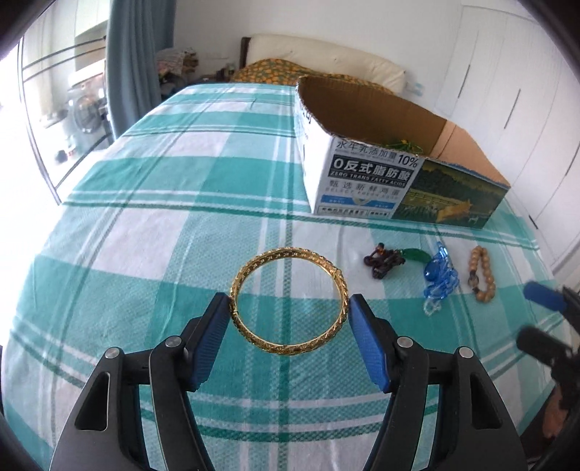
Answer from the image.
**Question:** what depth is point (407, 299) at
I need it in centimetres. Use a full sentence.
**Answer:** Seen from the camera, point (407, 299) lies at a depth of 15.8 centimetres.

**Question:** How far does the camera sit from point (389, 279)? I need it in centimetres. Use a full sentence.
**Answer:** The distance between the lens and point (389, 279) is 16.8 centimetres.

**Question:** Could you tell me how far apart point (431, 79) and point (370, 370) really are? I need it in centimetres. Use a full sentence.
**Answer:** In the real scene, point (431, 79) and point (370, 370) are separated by 306.0 centimetres, point to point.

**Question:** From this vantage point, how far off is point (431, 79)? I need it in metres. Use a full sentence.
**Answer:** Along the camera's viewing axis, point (431, 79) is 1.730 metres out.

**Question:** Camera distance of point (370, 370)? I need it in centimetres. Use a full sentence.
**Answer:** Along the camera's viewing axis, point (370, 370) is 7.4 centimetres out.

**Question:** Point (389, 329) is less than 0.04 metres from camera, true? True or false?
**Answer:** false

